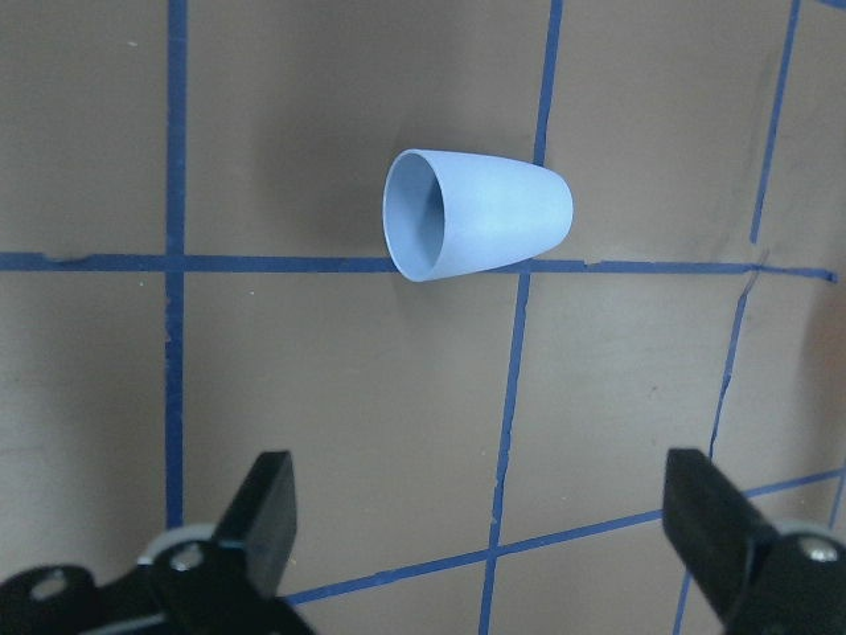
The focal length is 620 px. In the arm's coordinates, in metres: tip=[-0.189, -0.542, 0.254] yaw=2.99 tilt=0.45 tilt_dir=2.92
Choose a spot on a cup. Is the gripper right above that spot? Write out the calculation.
Cup: pixel (463, 212)
Where the gripper would land: (280, 291)
Offset right in the picture: about 0.088 m
Offset up in the picture: about 0.050 m
Picture right, in the arm's axes = (cos(yaw), sin(yaw)) = (cos(2.99), sin(2.99)) = (-0.989, 0.151)
Picture up, in the arm's axes = (-sin(yaw), cos(yaw)) = (-0.151, -0.989)
Move = offset right * picture right + offset up * picture up = 0.088 * (-0.989, 0.151) + 0.050 * (-0.151, -0.989) = (-0.095, -0.036) m
New position = tip + move = (-0.189, -0.542) + (-0.095, -0.036) = (-0.284, -0.578) m
Length of the move = sqrt((-0.095)^2 + (-0.036)^2) = 0.102 m
Lined up (within 0.02 m)? 0.102 >= 0.02, so no
